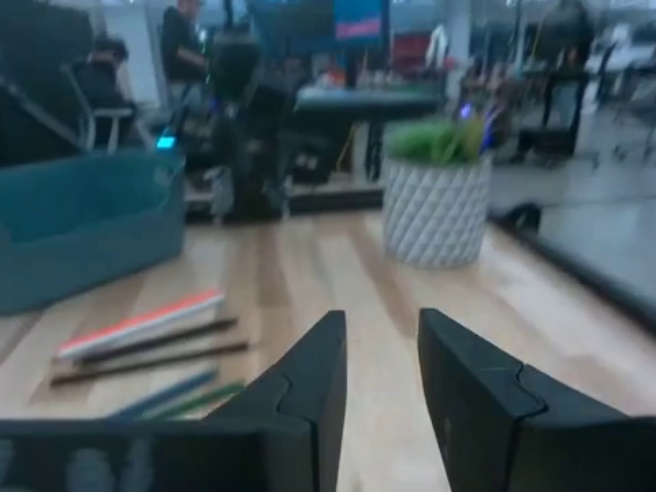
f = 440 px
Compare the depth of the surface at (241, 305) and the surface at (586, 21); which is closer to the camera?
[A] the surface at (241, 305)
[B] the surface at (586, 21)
[A] the surface at (241, 305)

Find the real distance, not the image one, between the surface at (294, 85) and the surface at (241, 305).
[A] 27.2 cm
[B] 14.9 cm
[A] 27.2 cm

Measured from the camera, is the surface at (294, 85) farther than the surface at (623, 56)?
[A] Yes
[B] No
[B] No

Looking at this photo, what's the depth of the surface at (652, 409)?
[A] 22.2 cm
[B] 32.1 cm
[B] 32.1 cm

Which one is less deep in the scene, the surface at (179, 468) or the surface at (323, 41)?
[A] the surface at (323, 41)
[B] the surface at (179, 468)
[B] the surface at (179, 468)

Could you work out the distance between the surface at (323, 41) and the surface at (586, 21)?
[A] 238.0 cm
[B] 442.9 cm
[B] 442.9 cm

